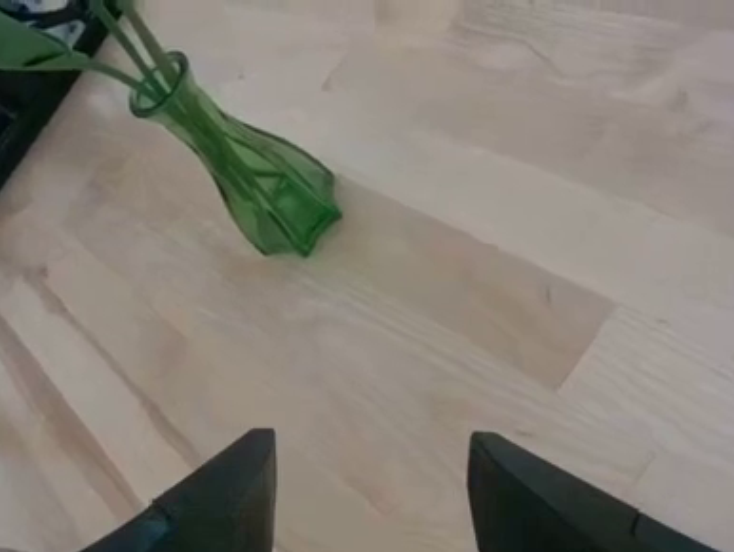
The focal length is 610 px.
Q1. Someone wants to drag the green vase to the leaf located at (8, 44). Do they drag it right or left in the picture?
A1. left

Q2. When the leaf is moved over to the green vase, does it end up farther from the camera or closer to it?
A2. farther

Q3. Which way does the green vase have to go in the picture to reach the leaf? Up or down?
A3. up

